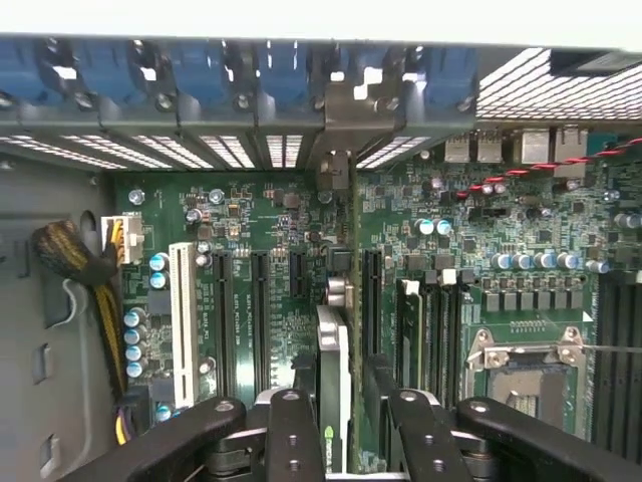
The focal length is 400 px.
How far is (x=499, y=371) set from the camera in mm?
232

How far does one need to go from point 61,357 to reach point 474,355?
0.212m

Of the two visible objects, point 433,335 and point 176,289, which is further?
point 433,335

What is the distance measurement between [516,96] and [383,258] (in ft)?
0.343

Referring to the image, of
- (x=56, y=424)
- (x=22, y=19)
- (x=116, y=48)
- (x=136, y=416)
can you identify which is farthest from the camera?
(x=136, y=416)

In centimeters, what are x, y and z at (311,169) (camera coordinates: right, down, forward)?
(-0.4, -4.0, 20.9)

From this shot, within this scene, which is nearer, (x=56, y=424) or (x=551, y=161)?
(x=56, y=424)

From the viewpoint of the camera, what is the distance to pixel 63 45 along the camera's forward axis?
9.4 cm

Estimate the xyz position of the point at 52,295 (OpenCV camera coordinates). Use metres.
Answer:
(-0.110, 0.021, 0.162)

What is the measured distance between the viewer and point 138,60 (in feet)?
0.314

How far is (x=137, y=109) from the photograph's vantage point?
0.104m

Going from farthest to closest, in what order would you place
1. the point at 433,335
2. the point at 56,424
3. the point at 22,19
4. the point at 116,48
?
the point at 433,335 > the point at 56,424 > the point at 116,48 > the point at 22,19

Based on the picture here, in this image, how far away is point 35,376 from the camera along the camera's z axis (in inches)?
5.99

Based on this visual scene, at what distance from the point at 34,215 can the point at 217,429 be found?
0.393ft

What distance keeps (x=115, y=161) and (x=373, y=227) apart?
0.433 ft

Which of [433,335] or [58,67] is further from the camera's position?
[433,335]

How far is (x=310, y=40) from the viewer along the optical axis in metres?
0.066

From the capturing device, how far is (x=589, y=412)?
0.241 metres

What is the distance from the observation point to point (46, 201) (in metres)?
0.159

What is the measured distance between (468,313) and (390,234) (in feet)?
0.217

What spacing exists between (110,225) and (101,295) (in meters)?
0.035

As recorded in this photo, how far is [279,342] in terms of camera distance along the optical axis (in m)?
0.221

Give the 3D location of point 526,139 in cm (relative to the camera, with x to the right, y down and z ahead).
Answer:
(10.4, -5.4, 19.7)
